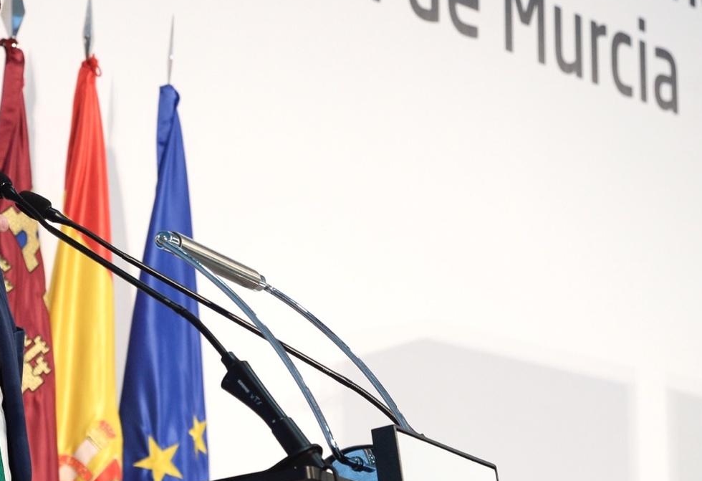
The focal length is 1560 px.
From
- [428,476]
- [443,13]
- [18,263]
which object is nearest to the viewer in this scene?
[428,476]

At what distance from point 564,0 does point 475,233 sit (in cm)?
106

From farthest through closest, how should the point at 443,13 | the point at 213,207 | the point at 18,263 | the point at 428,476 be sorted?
1. the point at 443,13
2. the point at 213,207
3. the point at 18,263
4. the point at 428,476

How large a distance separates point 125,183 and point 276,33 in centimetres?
76

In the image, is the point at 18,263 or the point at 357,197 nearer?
the point at 18,263

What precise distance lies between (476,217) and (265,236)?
0.97m

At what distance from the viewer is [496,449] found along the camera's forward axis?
5.07m

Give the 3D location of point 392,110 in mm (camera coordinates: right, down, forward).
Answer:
(129, -408, 4928)

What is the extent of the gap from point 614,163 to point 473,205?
2.74ft

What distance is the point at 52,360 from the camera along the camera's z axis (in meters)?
3.67

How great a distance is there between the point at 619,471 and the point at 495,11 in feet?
5.35

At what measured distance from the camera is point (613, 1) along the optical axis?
5.87 metres

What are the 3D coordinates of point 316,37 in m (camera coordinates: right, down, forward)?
(-0.10, -0.61, 4.72)

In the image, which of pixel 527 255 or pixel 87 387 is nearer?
pixel 87 387

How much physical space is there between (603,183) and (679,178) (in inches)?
19.1

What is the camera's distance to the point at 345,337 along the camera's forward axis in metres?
4.57

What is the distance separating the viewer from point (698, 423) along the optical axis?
19.3 feet

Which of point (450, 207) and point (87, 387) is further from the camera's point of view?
point (450, 207)

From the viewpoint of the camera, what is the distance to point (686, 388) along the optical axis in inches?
231

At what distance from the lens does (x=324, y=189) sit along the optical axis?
4641mm

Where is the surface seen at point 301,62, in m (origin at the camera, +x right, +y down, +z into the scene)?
(-0.15, -0.53, 4.66)

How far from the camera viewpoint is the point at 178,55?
4303 mm

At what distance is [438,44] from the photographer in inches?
202
